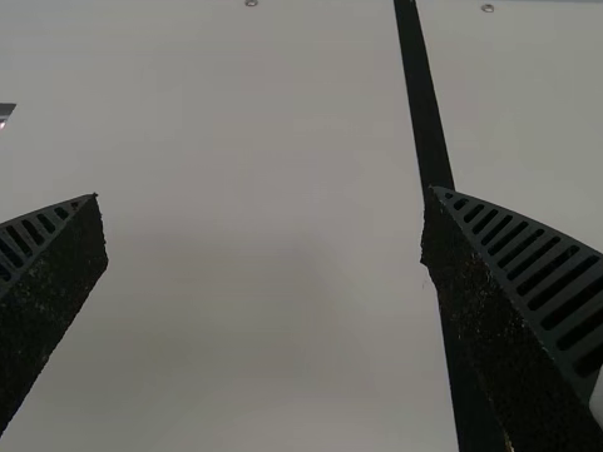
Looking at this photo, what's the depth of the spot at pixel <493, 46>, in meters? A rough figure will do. approximately 0.49 m
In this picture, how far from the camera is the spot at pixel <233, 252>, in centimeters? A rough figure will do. approximately 34 cm
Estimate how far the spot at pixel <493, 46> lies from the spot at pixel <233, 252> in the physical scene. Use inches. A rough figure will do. approximately 14 in
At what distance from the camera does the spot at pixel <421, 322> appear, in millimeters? approximately 310 mm
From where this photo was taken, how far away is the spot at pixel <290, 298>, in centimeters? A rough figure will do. approximately 32 cm
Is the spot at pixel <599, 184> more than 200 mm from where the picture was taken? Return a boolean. true
